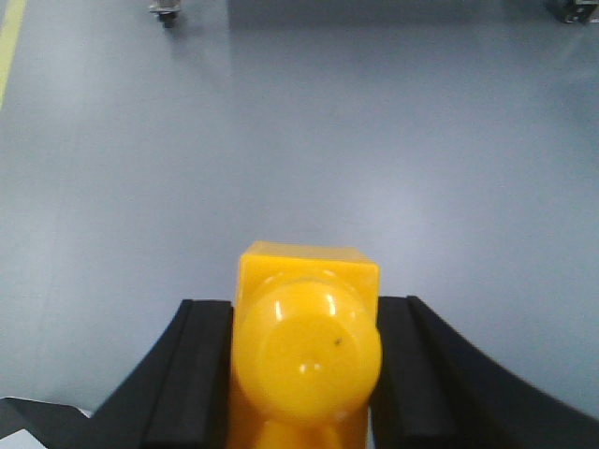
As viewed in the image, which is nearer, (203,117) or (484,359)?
(484,359)

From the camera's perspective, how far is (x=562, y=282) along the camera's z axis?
3.973ft

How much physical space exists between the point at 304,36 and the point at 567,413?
62.98 inches

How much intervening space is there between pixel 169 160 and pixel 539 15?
142.2 centimetres

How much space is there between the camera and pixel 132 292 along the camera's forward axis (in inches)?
43.70

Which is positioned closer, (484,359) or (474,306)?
(484,359)

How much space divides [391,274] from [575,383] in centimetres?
48.4

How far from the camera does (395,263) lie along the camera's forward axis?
1.196 m

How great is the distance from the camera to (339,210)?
49.32 inches

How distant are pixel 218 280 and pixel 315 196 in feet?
1.134

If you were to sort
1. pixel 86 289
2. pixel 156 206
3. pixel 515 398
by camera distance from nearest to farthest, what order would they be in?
pixel 515 398 < pixel 86 289 < pixel 156 206

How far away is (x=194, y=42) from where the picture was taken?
58.95 inches

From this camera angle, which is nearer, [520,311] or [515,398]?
[515,398]

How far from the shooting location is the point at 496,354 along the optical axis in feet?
3.620

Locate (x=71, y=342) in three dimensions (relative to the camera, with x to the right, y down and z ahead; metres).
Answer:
(-0.506, 0.299, 1.050)

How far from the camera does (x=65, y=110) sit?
4.381ft

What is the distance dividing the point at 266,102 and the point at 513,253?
32.18 inches

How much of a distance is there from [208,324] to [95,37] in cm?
160.0

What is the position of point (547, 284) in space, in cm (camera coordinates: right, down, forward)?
(64.3, 19.4, 120.4)

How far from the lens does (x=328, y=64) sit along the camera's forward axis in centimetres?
150.1

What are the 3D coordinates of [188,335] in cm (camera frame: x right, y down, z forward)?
(-2.4, 2.8, 10.2)

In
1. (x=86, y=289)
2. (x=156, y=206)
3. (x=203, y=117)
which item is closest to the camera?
(x=86, y=289)

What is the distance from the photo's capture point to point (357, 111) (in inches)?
55.89
